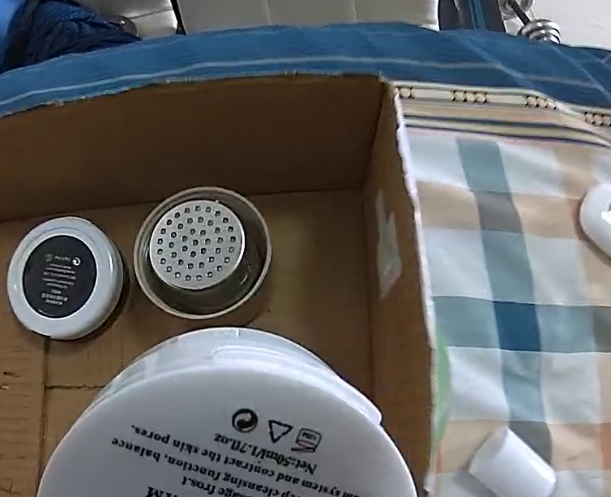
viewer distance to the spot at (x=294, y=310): 28.1 cm
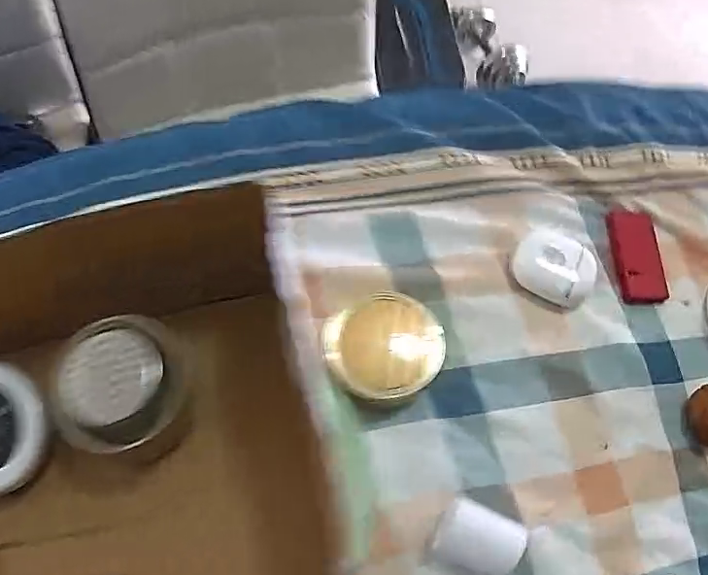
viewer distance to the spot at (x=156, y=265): 29.1 cm
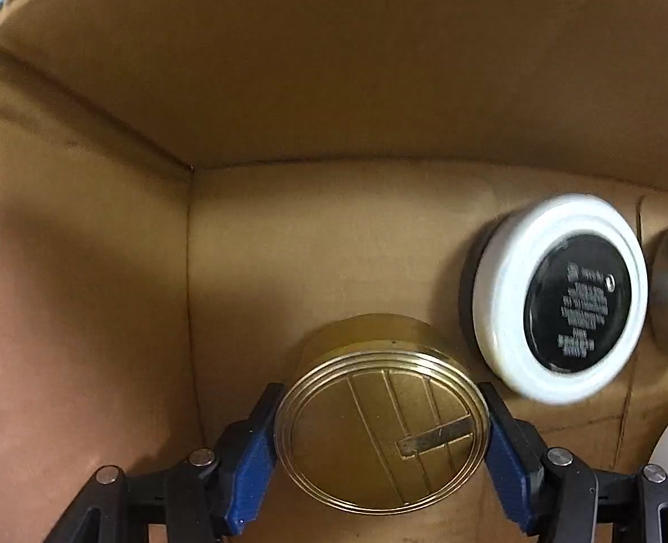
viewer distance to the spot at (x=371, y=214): 12.3 cm
